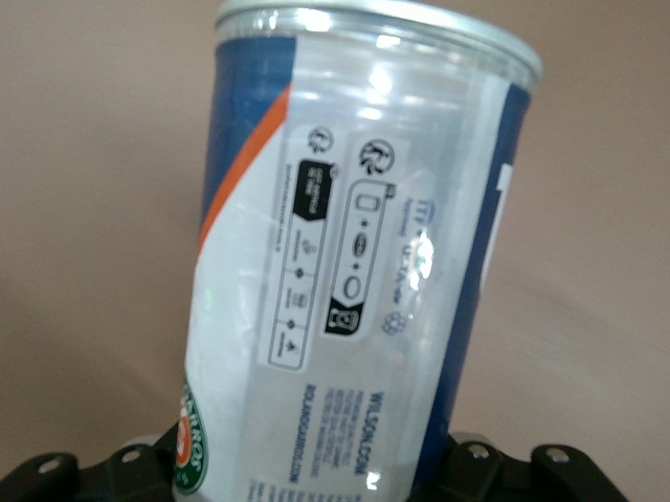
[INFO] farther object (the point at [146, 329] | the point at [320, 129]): the point at [146, 329]
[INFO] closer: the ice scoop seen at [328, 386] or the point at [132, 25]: ice scoop not visible
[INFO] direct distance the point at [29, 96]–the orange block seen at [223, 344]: not visible
